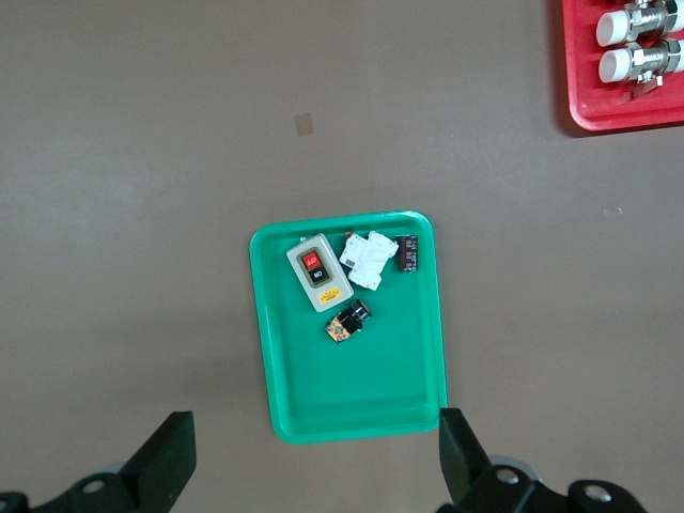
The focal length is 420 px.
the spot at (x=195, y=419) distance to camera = 64.4 centimetres
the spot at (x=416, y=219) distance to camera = 59.3 centimetres
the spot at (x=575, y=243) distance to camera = 61.9 centimetres
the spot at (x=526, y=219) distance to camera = 61.5 centimetres
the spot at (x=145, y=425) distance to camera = 64.5 centimetres
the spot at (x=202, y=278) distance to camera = 62.2 centimetres
